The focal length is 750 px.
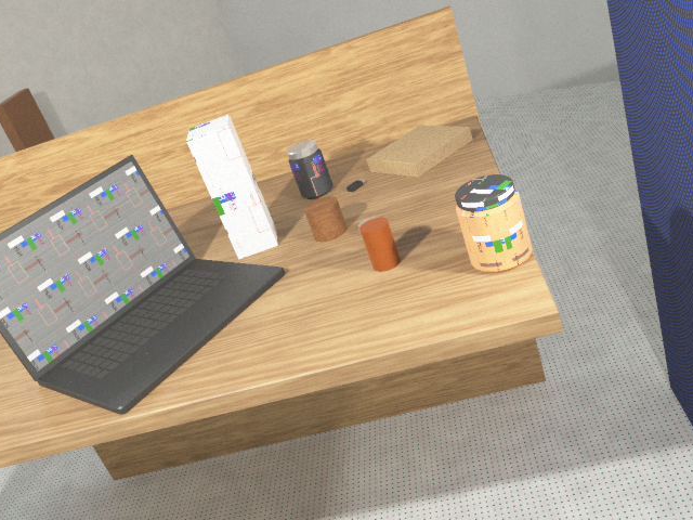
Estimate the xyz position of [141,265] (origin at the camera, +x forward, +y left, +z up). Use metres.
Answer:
(1.215, 0.334, -0.010)

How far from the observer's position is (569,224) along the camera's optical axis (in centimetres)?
262.1

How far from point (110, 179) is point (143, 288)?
7.22 inches

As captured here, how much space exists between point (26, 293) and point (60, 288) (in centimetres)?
5.0

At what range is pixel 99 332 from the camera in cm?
115.4

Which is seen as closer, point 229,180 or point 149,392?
point 149,392

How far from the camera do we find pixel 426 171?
4.324 feet

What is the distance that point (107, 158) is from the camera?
5.598 ft

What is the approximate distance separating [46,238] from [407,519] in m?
1.04

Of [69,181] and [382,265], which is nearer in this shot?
[382,265]

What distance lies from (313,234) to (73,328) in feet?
1.31

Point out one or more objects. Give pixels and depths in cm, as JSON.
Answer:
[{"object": "cylinder", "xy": [380, 244], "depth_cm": 103.5}, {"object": "jar", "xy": [493, 223], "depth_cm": 91.6}, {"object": "box", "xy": [419, 150], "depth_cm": 134.7}]

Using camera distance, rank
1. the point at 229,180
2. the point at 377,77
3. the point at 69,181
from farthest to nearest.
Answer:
the point at 69,181 → the point at 377,77 → the point at 229,180

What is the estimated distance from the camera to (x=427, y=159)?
1.31 metres

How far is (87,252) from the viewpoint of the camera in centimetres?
115.5

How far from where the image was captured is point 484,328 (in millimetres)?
861

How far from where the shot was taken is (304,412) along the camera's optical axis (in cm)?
203.5

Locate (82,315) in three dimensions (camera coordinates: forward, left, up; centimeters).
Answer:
(113.9, 40.4, -8.5)
